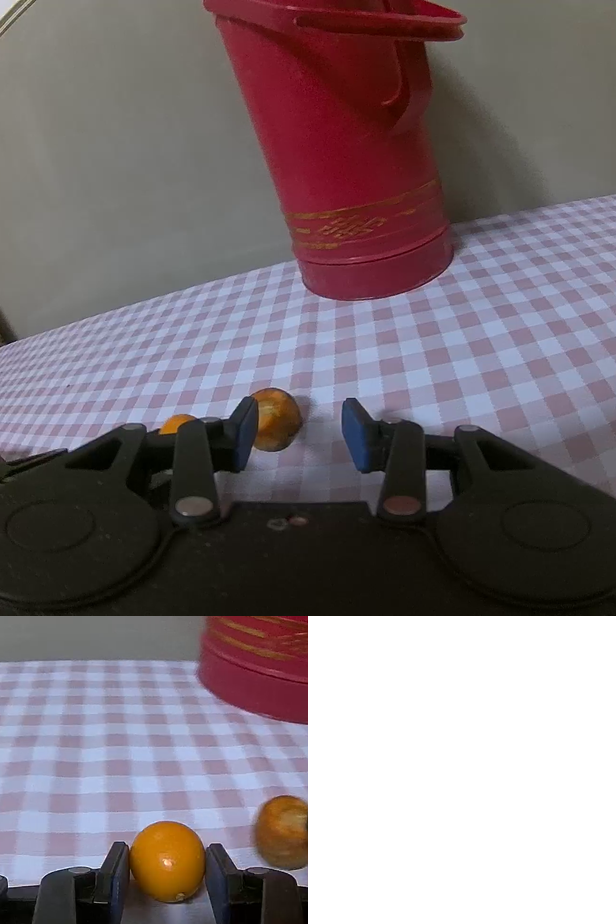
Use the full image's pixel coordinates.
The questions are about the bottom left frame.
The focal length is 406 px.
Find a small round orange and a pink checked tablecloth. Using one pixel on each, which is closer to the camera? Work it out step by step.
Small round orange: pixel (166, 860), depth: about 13.9 cm
Pink checked tablecloth: pixel (5, 750), depth: about 24.1 cm
Comparison: 13.9 < 24.1
Closer to the camera: small round orange
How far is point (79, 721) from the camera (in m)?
0.277
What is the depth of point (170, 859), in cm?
13.9
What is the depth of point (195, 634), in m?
0.404
